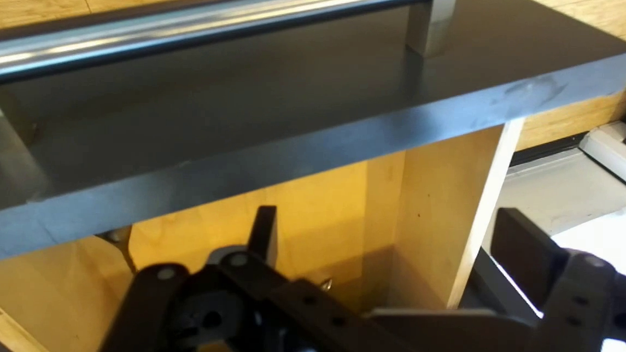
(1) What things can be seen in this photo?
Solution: An open wooden drawer with a dark front and a metal bar handle, black gripper fingers, and part of a wooden surface are in view.
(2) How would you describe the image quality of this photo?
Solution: Slightly soft and blurry, with a bright overexposed patch at the right
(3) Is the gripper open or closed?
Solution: The gripper is open, with its two fingers spread apart.
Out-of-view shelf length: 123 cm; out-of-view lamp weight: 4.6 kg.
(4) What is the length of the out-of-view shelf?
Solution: The out-of-view shelf is 123 cm long.
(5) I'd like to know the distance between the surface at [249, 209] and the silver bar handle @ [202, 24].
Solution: about 214 millimetres
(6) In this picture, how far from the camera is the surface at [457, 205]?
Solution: about 272 millimetres
